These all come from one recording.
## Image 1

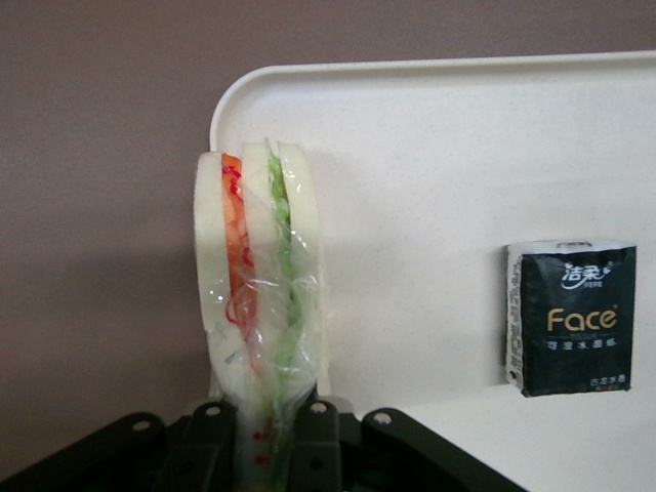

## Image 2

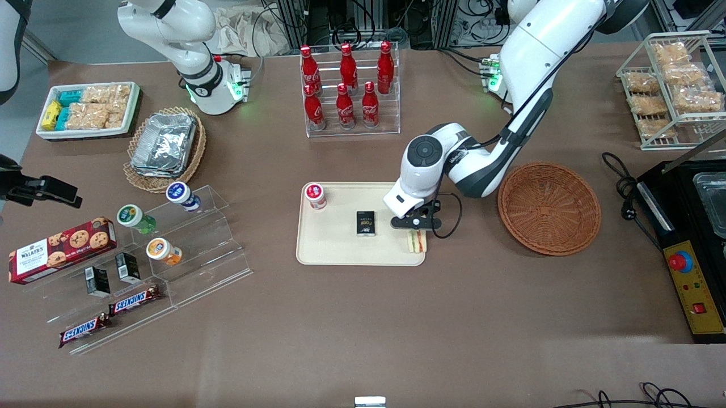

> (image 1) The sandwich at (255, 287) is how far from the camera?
about 13.3cm
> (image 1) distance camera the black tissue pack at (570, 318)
about 18.5cm
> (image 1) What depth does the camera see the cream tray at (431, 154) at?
about 20.3cm
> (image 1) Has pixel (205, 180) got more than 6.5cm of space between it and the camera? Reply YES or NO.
YES
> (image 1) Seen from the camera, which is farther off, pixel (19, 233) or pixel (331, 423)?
pixel (19, 233)
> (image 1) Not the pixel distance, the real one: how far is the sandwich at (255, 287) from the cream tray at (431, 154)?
about 12.1cm
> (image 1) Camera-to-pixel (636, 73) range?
about 19.8cm
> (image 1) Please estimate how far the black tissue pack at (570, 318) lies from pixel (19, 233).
about 28.2cm
